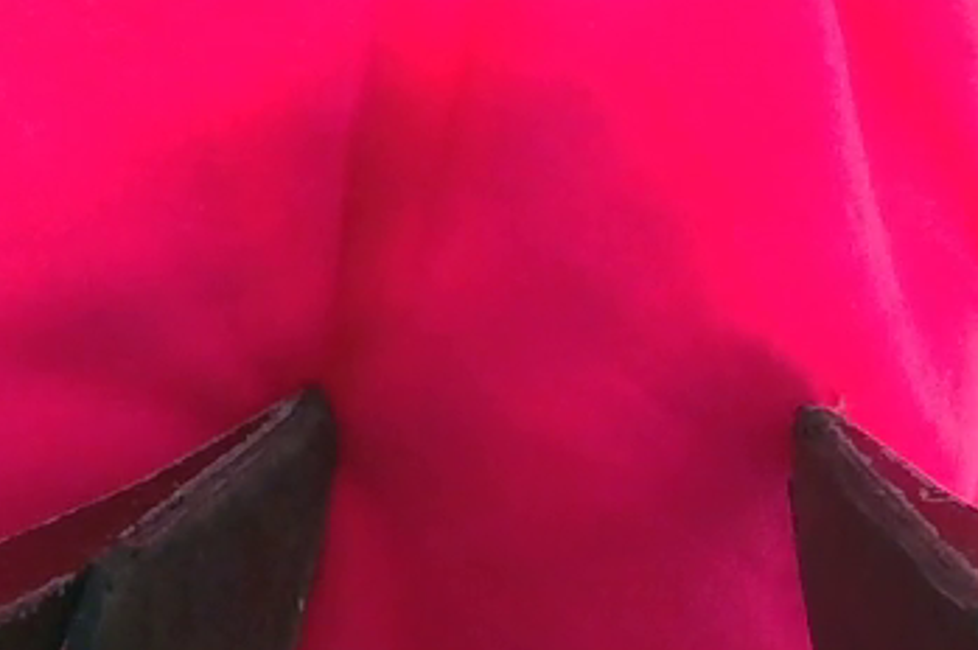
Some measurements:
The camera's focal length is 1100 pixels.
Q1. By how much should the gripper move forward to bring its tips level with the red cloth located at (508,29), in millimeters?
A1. 46 millimeters.

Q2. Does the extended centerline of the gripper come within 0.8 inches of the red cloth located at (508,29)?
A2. No.

